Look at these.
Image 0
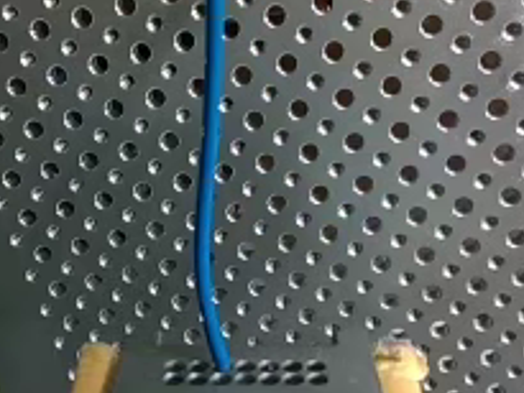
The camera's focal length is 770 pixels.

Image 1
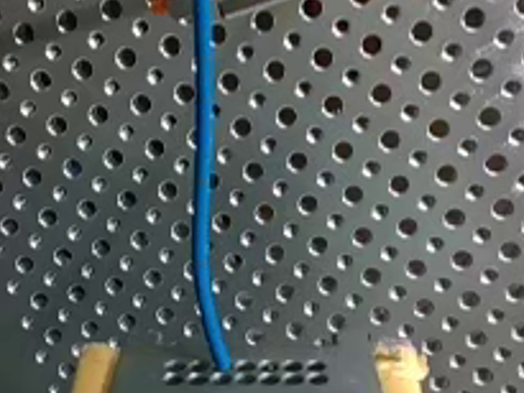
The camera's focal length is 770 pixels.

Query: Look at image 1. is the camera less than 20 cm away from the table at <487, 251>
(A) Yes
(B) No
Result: B
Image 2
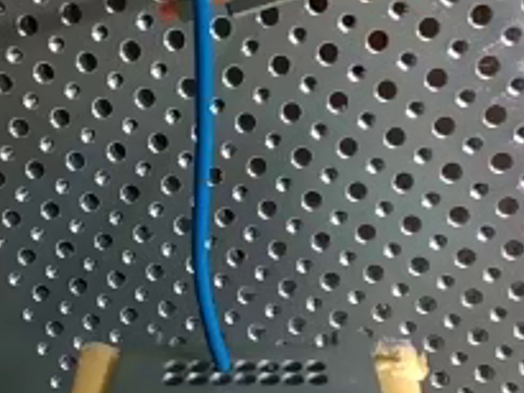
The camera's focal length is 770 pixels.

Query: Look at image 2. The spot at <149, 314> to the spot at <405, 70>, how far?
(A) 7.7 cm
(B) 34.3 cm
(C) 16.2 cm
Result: C
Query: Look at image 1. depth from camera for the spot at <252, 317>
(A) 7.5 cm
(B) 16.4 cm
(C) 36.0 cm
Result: C
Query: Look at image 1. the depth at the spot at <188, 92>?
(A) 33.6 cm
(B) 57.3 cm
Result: A
